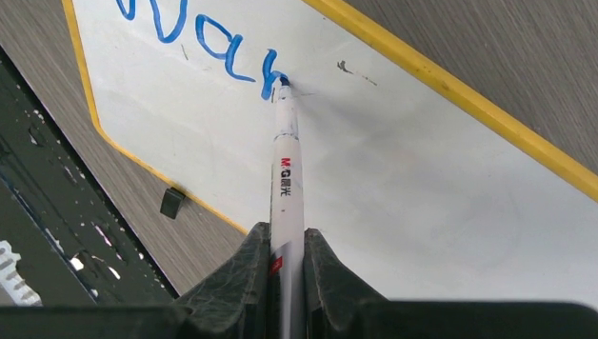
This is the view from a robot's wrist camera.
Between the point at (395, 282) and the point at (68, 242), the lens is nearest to the point at (395, 282).
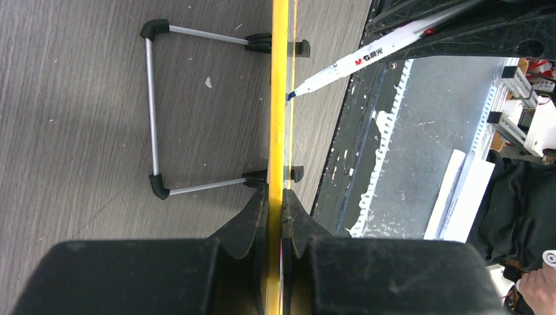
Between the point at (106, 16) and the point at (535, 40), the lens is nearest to the point at (535, 40).
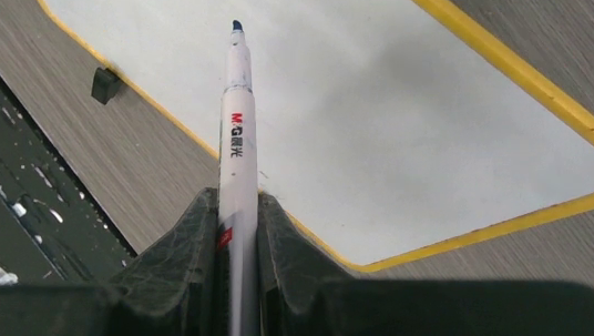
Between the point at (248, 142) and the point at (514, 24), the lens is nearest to the point at (248, 142).
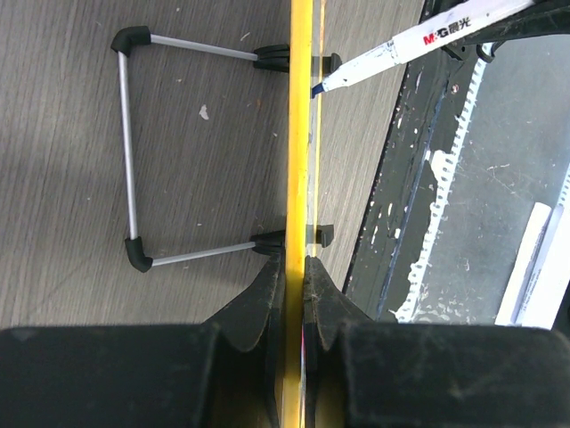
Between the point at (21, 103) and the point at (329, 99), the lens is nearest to the point at (21, 103).
